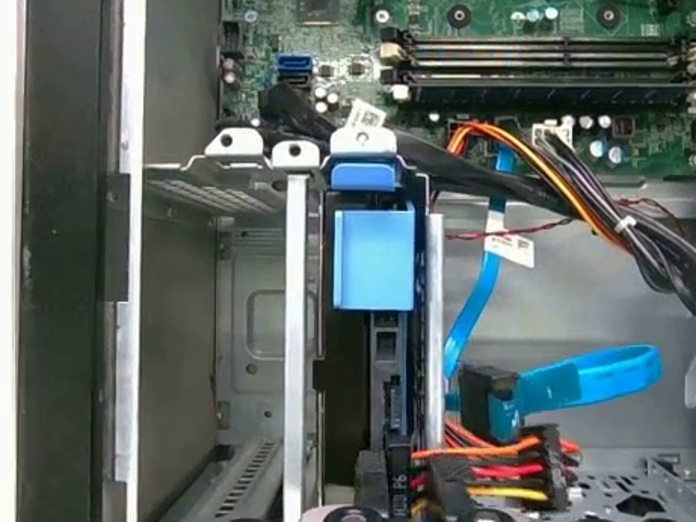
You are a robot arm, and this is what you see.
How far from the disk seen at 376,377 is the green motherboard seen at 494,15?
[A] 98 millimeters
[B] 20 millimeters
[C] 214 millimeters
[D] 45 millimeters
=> C
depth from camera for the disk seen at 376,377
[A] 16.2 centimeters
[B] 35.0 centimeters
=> A
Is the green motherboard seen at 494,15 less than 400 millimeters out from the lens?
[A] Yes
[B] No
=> A
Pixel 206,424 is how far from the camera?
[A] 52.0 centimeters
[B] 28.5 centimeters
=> B
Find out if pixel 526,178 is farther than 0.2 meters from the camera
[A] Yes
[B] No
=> A
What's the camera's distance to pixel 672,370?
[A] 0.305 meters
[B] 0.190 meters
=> A
